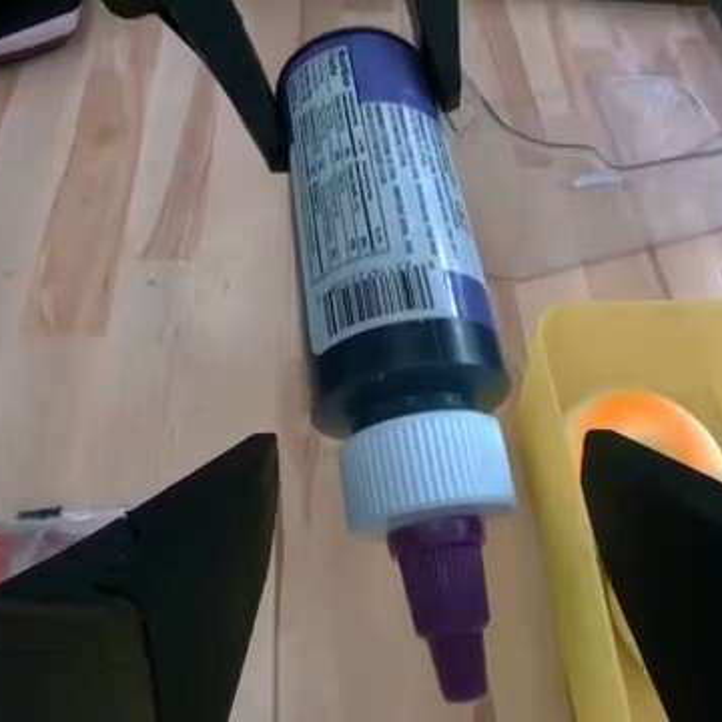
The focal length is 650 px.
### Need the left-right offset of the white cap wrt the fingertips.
0.5 centimetres to the left

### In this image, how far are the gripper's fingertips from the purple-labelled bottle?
2.5 centimetres

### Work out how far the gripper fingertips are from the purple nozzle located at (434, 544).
1.8 centimetres

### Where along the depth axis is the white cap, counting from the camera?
9.4 centimetres

